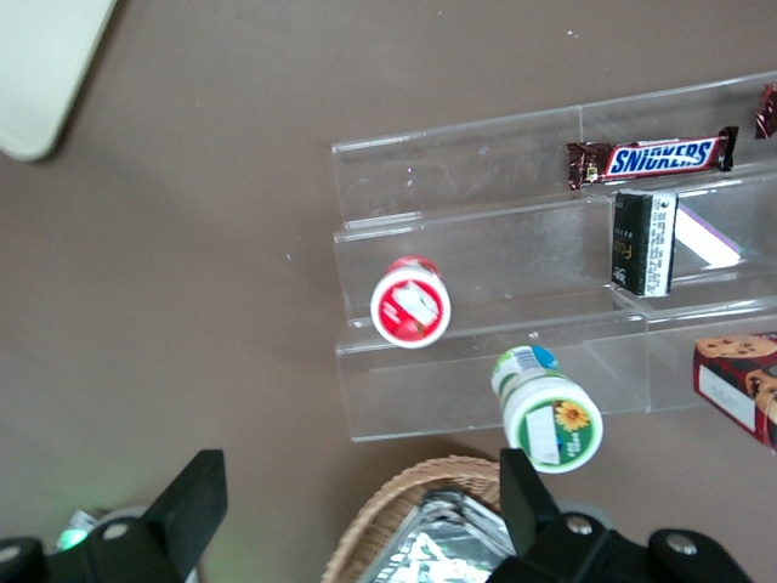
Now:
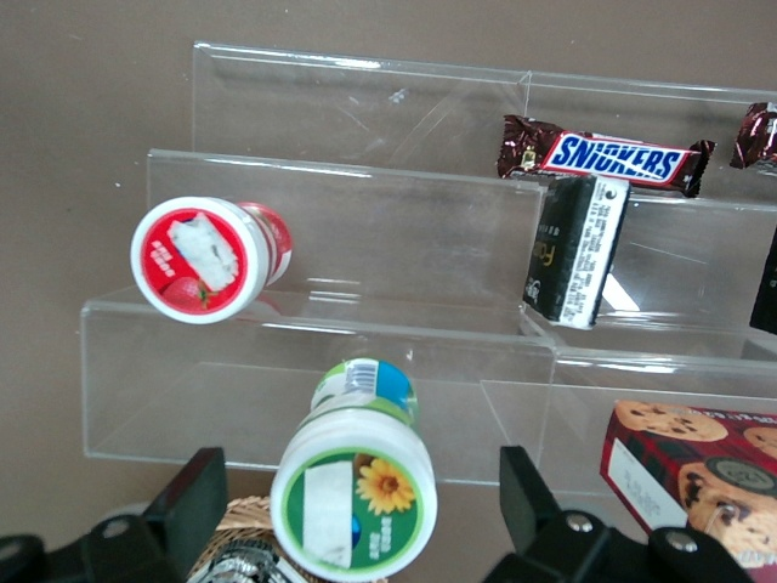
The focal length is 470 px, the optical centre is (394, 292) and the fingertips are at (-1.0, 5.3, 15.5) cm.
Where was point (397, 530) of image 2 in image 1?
[582, 438]
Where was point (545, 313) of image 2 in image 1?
[633, 291]
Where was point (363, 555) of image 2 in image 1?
[565, 455]
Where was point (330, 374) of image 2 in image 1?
[501, 361]
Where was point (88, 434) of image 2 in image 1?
[351, 427]
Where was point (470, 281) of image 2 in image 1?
[570, 275]
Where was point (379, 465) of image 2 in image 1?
[566, 404]
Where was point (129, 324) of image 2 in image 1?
[366, 356]
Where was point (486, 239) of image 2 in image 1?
[576, 244]
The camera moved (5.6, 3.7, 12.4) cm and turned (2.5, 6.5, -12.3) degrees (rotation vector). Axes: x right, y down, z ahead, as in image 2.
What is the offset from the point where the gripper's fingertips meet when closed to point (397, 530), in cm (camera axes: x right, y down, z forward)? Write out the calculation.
Match in image 1: (582, 438)
Lens distortion: small
With the camera's turn undone = (582, 438) rotated by (-2.5, -6.5, 12.3) degrees = (489, 486)
Shift in x = 489 - 397 = 92 px
Pixels from centre = 489 - 394 = 95 px
Depth = (focal length * move right - pixels from centre * move ahead) / shift = (470 * 5.6 - 95 * 12.4) / 92 = (2632 - 1178) / 92 = 1454 / 92 = 15.8 cm
Right of the camera = (x - centre x) * depth / focal length = (397 - 394) * 15.8 / 470 = 0.1 cm
Down from the camera = (y - centre y) * depth / focal length = (530 - 292) * 15.8 / 470 = 8.0 cm
From the fingertips = (right, down, depth) - fingertips = (0.1, 8.0, 15.8) - (-1.0, 5.3, 15.5) = (1.1, 2.7, 0.3) cm
If I closed now, would that point be between the fingertips? no
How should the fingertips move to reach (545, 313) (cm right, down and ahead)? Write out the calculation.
Match in image 1: (633, 291)
Lens distortion: small
With the camera's turn undone = (633, 291) rotated by (-2.5, -6.5, 12.3) degrees = (563, 354)
Shift in y = 354 - 313 = 41 px
Pixels from centre = 354 - 292 = 62 px
Depth = (focal length * move down - pixels from centre * move ahead) / shift = (470 * 3.7 - 62 * 12.4) / 41 = (1739 - 768.8) / 41 = 970.2 / 41 = 23.7 cm
Right of the camera = (x - centre x) * depth / focal length = (545 - 394) * 23.7 / 470 = 7.6 cm
Down from the camera = (y - centre y) * depth / focal length = (313 - 292) * 23.7 / 470 = 1.1 cm
From the fingertips = (right, down, depth) - fingertips = (7.6, 1.1, 23.7) - (-1.0, 5.3, 15.5) = (8.6, -4.2, 8.2) cm
If I closed now, would that point be between the fingertips? no
